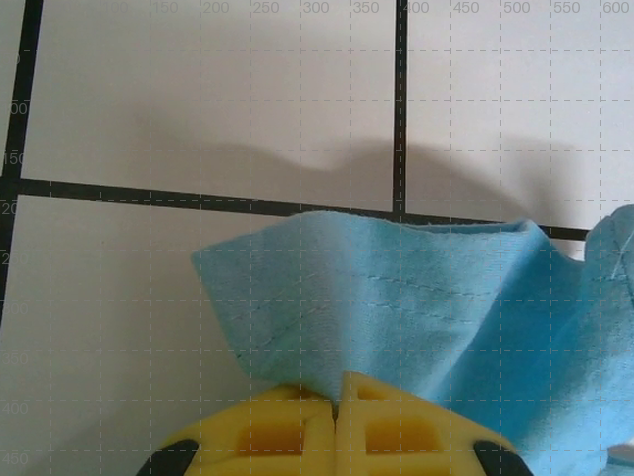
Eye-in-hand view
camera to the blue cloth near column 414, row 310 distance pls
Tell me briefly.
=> Estimated at 11.1 cm.
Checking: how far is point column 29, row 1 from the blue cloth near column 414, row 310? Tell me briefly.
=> roughly 12.4 cm
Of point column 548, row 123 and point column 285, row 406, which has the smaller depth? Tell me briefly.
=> Looks like point column 285, row 406.
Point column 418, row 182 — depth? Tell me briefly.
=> About 12.9 cm.
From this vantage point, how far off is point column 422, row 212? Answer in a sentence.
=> It's 12.8 cm away.
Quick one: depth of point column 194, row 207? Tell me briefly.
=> Roughly 11.3 cm from the viewpoint.
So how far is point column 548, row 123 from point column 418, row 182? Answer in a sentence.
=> My estimate is 5.5 cm.
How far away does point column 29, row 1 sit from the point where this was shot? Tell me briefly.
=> About 10.8 cm from the camera.
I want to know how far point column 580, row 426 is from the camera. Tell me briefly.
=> Maybe 10.3 cm.
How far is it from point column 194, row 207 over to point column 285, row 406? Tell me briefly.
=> Close to 5.9 cm.
